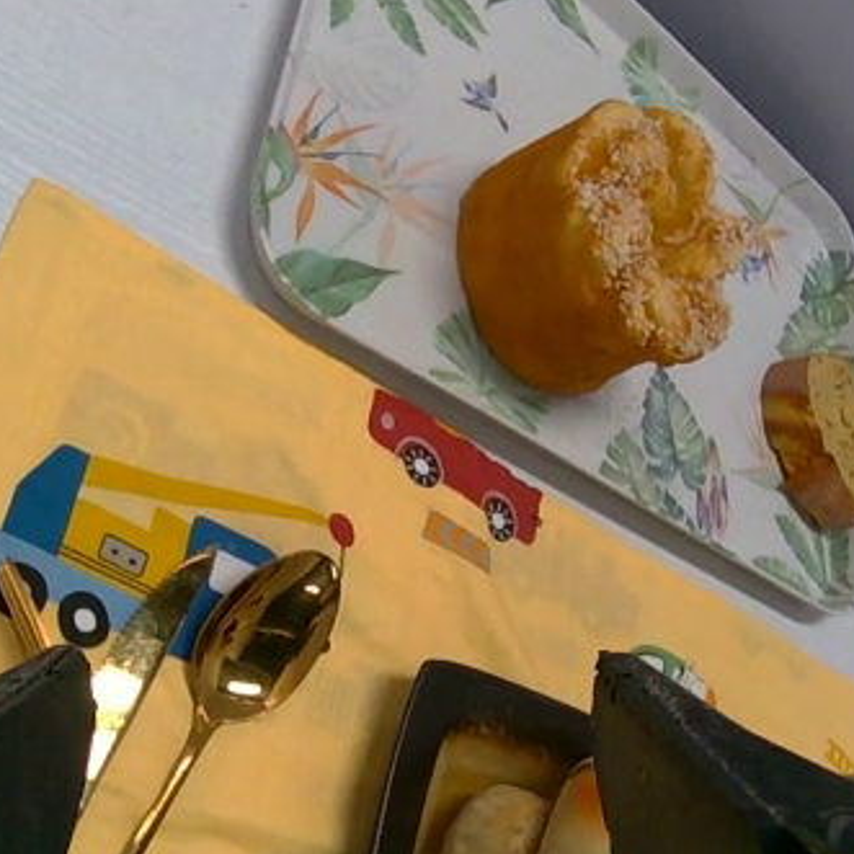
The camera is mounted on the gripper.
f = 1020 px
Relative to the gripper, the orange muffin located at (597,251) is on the right.
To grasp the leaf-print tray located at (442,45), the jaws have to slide right.
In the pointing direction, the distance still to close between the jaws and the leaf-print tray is 0.423 m.
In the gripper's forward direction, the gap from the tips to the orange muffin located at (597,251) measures 0.269 m.
